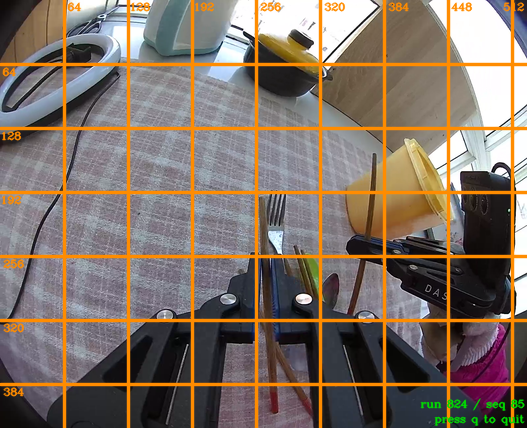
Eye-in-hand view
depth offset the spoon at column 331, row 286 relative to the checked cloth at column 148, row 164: 4.0 cm.
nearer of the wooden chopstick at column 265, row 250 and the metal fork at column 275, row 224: The wooden chopstick.
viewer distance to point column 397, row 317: 27.7 cm.
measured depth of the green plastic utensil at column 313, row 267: 21.6 cm.
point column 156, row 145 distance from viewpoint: 18.9 cm.
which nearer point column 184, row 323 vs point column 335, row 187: Point column 184, row 323.
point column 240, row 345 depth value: 15.5 cm.
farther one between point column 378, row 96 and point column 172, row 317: Point column 378, row 96.
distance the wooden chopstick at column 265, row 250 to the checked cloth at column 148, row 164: 14.4 cm.
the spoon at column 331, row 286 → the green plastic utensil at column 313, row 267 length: 3.5 cm.
